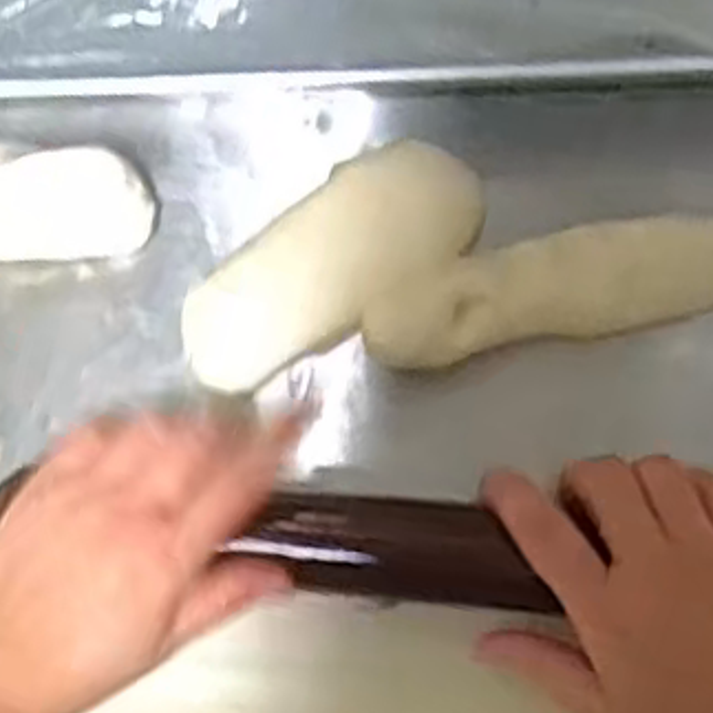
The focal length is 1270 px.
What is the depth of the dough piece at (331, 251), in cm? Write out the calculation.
Opposite edges: (187, 367), (467, 164)
Actual size ≈ 14.2 cm
Size in pixels = sqrt((467 - 187)^2 + (367 - 164)^2) = 346 px
Depth = focal length * actual size / size in pixels = 1270 * 14.2 / 346 = 52.1 cm
